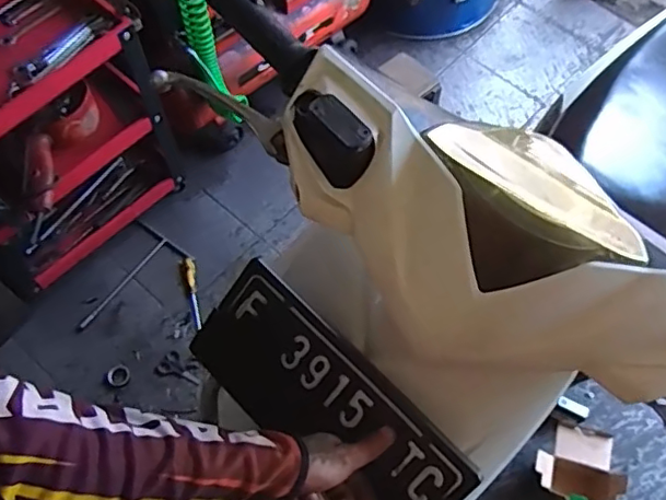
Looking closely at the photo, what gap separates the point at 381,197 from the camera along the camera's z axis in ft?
1.570

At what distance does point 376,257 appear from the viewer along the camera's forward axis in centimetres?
49.9

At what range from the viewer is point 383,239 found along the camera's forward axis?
49.0 centimetres

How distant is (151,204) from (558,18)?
4.523 feet

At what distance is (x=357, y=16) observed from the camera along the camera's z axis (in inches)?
68.48

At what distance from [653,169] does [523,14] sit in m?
1.285

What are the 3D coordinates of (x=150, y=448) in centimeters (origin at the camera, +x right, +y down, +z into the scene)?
(-13.5, 14.6, 44.2)

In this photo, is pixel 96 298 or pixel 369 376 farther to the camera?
pixel 96 298

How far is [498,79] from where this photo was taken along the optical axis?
182.9 cm

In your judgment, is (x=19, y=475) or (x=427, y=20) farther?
(x=427, y=20)

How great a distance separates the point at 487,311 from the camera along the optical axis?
0.469 m

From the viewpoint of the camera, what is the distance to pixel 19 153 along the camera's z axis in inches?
49.58

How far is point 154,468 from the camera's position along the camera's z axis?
437 mm

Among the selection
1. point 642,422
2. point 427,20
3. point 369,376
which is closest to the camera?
point 369,376

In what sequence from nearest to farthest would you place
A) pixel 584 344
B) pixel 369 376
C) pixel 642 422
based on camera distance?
pixel 584 344
pixel 369 376
pixel 642 422

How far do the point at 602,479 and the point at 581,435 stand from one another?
0.093 meters

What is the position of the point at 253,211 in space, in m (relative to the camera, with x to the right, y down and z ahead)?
(-0.208, -0.098, 1.592)

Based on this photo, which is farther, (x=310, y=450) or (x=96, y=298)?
(x=96, y=298)

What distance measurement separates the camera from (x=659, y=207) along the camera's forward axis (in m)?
0.846

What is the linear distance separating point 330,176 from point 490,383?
0.230 metres

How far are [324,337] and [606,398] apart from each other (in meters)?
1.095

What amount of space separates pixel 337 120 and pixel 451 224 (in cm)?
11.6

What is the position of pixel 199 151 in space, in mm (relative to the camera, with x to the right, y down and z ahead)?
(-353, -259, 1628)
